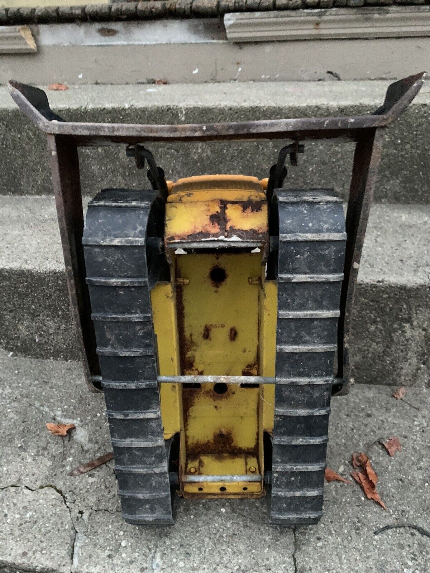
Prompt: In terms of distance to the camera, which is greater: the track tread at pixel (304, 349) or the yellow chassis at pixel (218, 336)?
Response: The yellow chassis.

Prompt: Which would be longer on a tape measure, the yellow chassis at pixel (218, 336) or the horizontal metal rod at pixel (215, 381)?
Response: The yellow chassis.

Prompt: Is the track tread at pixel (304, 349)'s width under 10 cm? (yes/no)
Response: Yes.

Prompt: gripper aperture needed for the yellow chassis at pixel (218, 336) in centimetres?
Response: 10.2 cm.

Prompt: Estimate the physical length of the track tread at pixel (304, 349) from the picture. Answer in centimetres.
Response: 25.3 cm.

